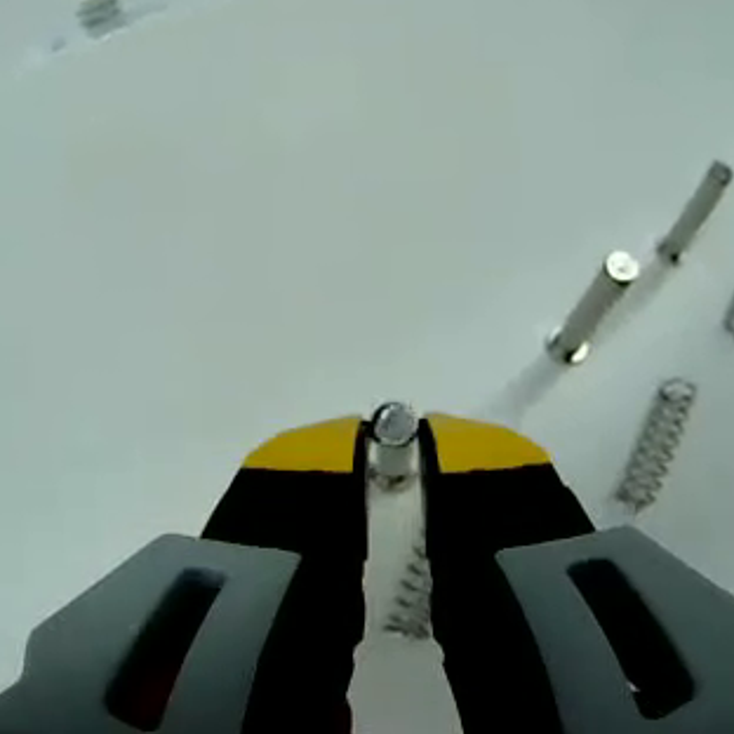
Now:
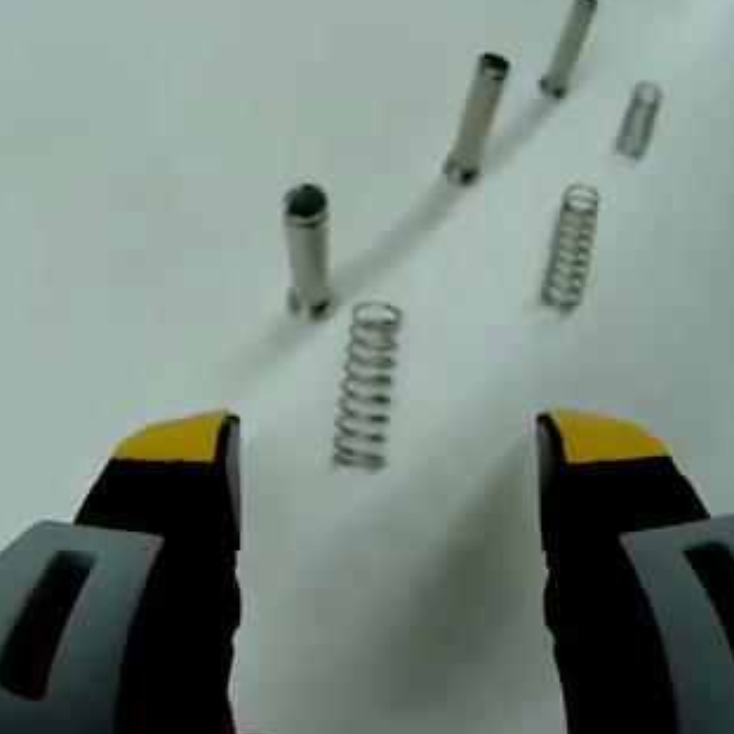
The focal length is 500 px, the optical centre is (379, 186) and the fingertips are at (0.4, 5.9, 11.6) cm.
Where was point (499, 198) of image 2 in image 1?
[601, 376]
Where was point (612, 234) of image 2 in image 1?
[702, 425]
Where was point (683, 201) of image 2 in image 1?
out of view
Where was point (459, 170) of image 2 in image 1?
[563, 349]
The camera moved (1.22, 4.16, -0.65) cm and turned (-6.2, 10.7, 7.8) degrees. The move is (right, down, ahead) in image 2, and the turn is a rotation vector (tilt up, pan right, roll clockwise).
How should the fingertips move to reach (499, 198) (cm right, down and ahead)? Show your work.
Same point in image 1: (601, 376)
Lens distortion: too large to triangulate
Depth ≈ 20.2 cm
Right of the camera ≈ 5.0 cm
Down from the camera ≈ 0.5 cm
Offset = (right, down, depth) - fingertips = (5.0, 0.5, 20.2) - (0.4, 5.9, 11.6) = (4.6, -5.4, 8.6) cm
If I closed now, would that point be between the fingertips? no
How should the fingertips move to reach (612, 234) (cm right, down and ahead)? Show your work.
Same point in image 1: (702, 425)
Lens distortion: too large to triangulate
Depth ≈ 19.5 cm
Right of the camera ≈ 9.9 cm
Down from the camera ≈ 2.0 cm
Offset = (right, down, depth) - fingertips = (9.9, 2.0, 19.5) - (0.4, 5.9, 11.6) = (9.5, -3.9, 7.9) cm
If I closed now, would that point be between the fingertips? no
